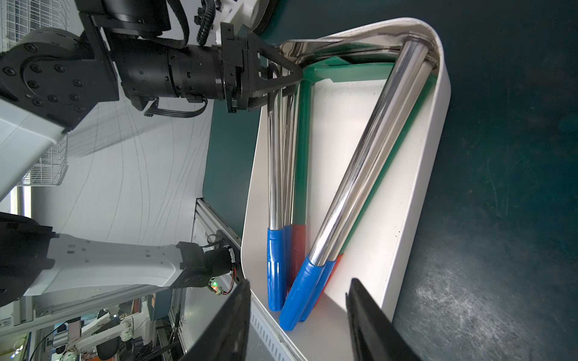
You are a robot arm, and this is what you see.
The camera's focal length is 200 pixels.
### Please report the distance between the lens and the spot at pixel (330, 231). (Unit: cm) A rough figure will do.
24 cm

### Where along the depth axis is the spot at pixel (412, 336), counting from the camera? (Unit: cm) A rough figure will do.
24 cm

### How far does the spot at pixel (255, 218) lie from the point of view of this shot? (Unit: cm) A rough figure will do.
37 cm

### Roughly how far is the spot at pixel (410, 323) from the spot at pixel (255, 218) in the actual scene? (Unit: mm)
264 mm

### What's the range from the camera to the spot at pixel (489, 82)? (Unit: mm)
200 mm

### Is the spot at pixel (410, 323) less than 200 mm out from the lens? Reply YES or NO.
NO

